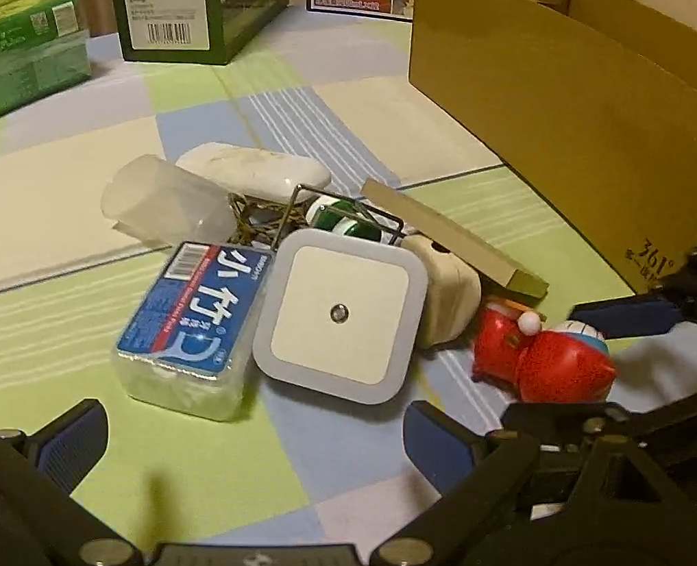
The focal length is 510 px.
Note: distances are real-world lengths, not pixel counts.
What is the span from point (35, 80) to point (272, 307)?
38.5cm

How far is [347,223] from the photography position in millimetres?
239

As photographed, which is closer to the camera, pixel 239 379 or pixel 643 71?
pixel 239 379

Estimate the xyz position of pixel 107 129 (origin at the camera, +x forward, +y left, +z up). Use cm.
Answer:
(38.0, 19.7, 13.0)

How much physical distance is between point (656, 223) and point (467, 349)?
0.458 feet

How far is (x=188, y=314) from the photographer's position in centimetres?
20.9

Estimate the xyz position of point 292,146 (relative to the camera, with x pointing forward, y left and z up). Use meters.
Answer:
(0.373, 0.040, 0.102)

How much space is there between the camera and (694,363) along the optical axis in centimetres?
25.0

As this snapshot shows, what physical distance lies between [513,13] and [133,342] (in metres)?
0.32

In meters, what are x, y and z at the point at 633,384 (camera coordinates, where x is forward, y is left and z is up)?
(0.239, -0.154, -0.052)

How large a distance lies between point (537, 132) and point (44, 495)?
0.35 m

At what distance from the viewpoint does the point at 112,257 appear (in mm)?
274

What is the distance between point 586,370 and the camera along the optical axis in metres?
0.19

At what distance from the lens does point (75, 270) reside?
0.26 meters

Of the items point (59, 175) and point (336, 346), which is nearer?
point (336, 346)

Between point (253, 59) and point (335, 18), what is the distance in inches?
7.74

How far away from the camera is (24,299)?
244 millimetres

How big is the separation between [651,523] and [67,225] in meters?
0.33

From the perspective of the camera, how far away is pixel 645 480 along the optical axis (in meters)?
0.08

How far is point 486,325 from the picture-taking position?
220 mm

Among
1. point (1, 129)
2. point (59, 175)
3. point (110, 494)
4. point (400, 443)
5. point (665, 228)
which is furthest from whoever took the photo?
point (1, 129)

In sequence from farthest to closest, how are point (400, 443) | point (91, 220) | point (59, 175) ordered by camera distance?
point (59, 175), point (91, 220), point (400, 443)

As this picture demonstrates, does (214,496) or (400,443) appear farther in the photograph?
(400,443)
